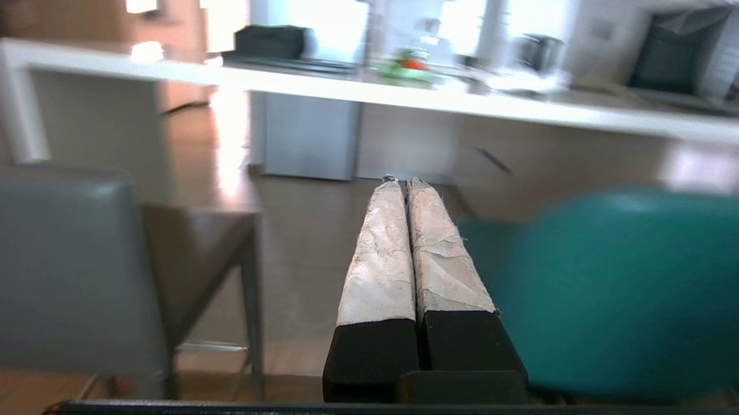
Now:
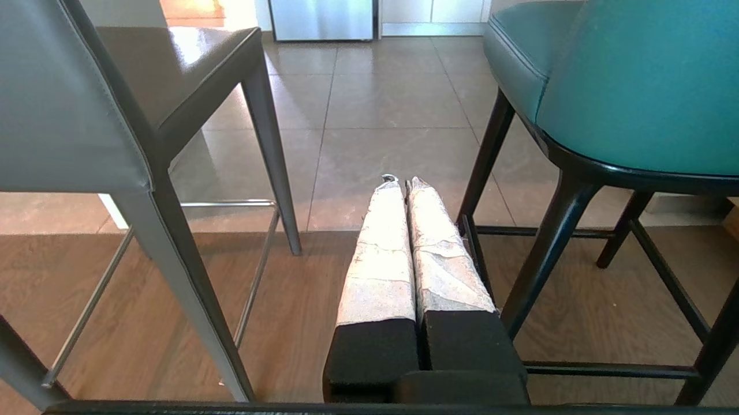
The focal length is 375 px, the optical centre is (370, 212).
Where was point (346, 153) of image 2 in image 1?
[316, 292]
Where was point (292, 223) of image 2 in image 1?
[259, 365]
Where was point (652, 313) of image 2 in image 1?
out of view
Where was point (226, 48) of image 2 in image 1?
[231, 234]
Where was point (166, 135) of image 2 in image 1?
[183, 328]
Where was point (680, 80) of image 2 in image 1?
[550, 330]
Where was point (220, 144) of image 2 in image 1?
hidden
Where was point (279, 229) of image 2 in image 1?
[247, 371]
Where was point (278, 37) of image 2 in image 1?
[267, 170]
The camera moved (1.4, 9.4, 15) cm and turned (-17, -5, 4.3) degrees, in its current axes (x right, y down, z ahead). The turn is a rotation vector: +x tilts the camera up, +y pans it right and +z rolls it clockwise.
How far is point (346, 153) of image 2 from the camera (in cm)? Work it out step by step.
Same point in image 1: (316, 292)
Lens distortion: small
With the camera's turn undone = (316, 292) rotated by (17, 5, -4.3) degrees = (352, 182)
Disparity in y = 182 - 153 = 29 px
Pixels from centre = 182 - 212 = -30 px
Depth = (focal length * move down - pixels from centre * move ahead) / disparity = (375 * 9.4 - (-30) * 15) / 29 = (3525 - (-450)) / 29 = 3975 / 29 = 137.1 cm
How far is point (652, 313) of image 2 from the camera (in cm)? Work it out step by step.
Same point in image 1: out of view, so can't triangulate
Depth: about 85.6 cm
